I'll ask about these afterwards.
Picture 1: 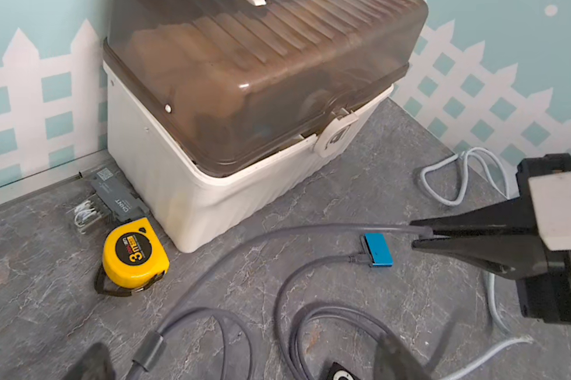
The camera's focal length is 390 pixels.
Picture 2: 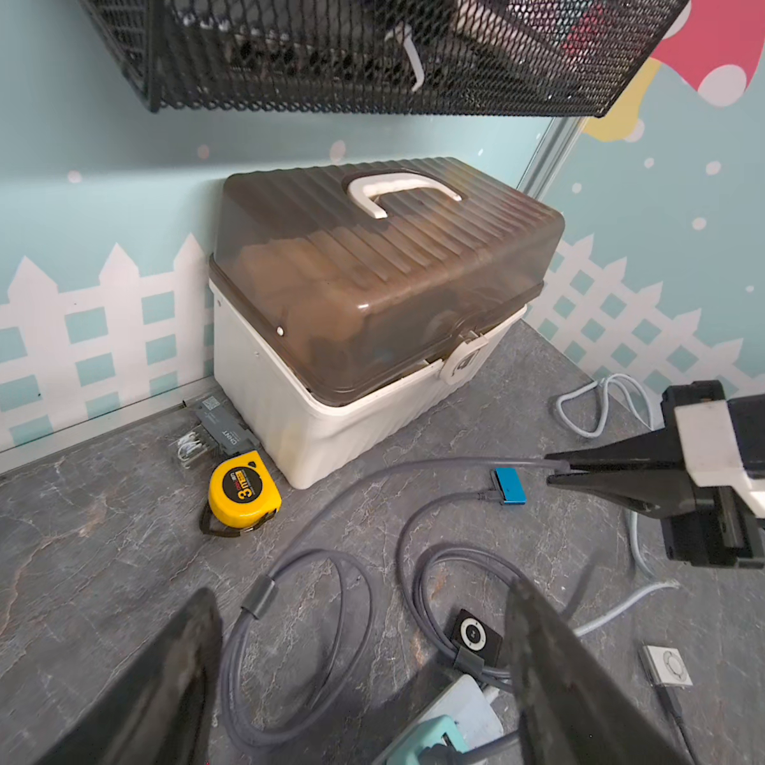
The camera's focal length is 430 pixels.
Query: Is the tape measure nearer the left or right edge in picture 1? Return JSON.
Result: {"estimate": "left"}
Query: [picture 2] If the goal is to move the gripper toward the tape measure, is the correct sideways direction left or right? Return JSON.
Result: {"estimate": "left"}
